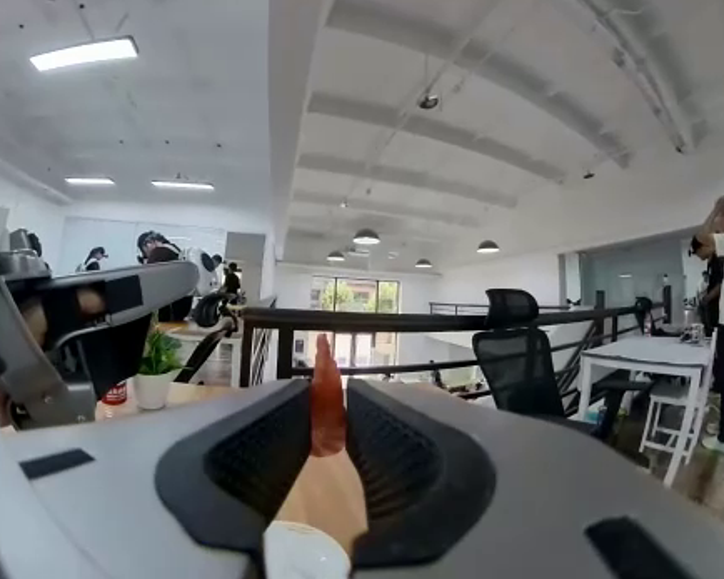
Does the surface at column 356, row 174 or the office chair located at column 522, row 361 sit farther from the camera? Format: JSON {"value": "surface at column 356, row 174"}
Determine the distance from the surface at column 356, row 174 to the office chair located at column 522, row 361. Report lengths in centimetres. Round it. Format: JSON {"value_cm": 433}
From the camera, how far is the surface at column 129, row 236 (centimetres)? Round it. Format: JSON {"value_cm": 414}
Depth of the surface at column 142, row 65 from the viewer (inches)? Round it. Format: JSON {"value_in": 66}
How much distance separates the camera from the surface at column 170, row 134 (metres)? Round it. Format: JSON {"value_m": 3.16}
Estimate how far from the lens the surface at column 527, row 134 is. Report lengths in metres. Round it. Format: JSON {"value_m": 3.27}
